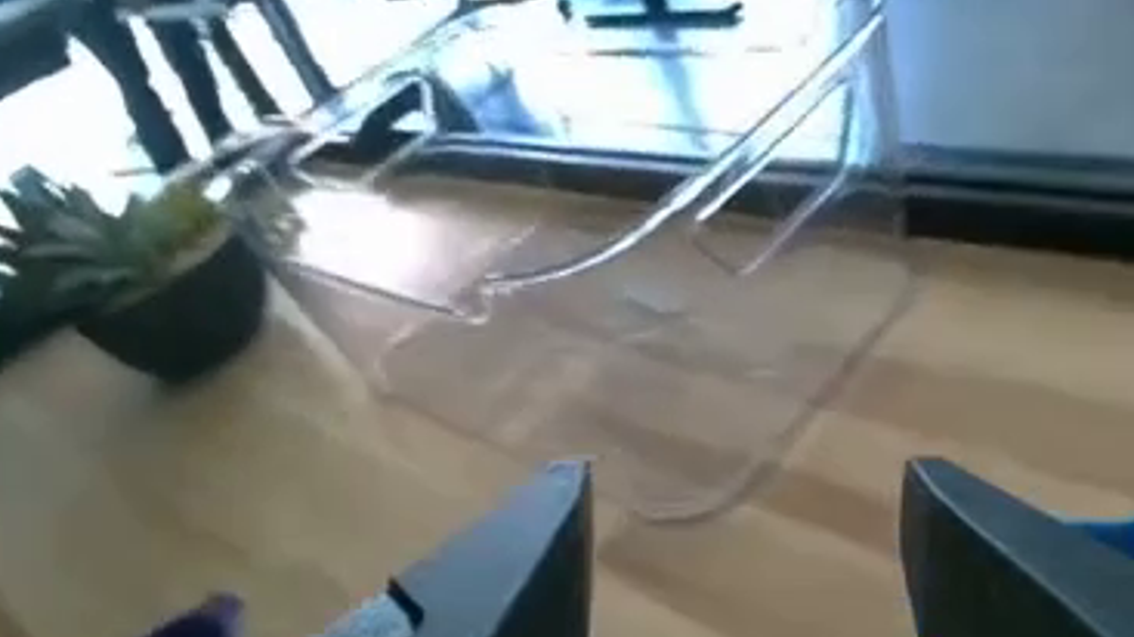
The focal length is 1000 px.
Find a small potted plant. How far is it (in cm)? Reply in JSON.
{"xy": [146, 267], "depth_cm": 49.0}
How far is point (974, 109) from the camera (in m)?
2.312
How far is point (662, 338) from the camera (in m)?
0.412
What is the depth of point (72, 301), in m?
0.488
